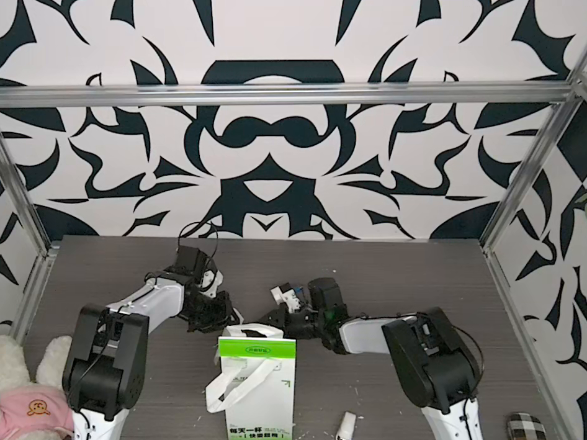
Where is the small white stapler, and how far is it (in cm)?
(342, 438), 88.7 cm
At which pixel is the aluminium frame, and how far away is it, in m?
(575, 92), 0.922 m
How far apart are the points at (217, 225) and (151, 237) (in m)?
0.175
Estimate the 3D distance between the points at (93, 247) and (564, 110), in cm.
112.2
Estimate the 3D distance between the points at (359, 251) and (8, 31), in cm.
91.2
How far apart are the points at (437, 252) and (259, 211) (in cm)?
48.5
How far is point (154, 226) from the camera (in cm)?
122.5
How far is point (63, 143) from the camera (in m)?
1.041
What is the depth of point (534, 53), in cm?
91.0
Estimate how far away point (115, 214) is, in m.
1.196
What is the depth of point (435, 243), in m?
1.244
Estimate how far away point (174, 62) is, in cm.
91.3
